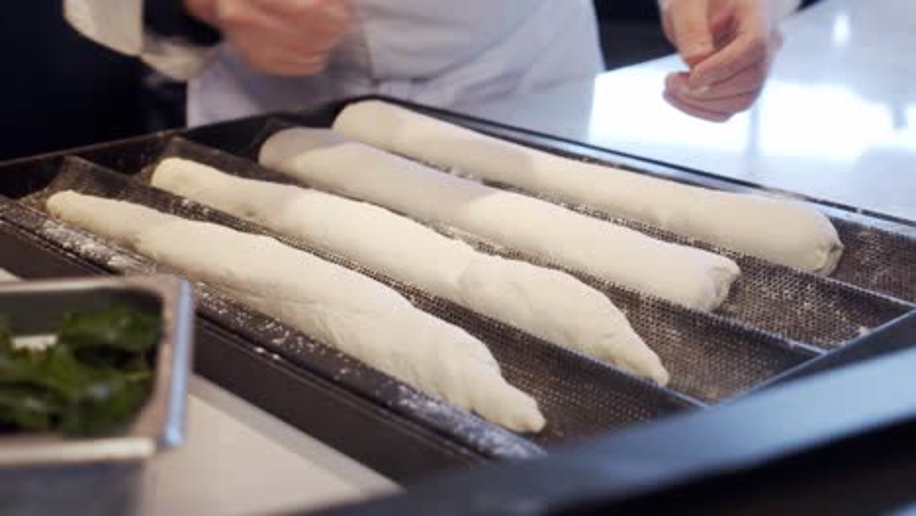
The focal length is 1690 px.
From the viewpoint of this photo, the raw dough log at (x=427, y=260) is 4.2 feet away.
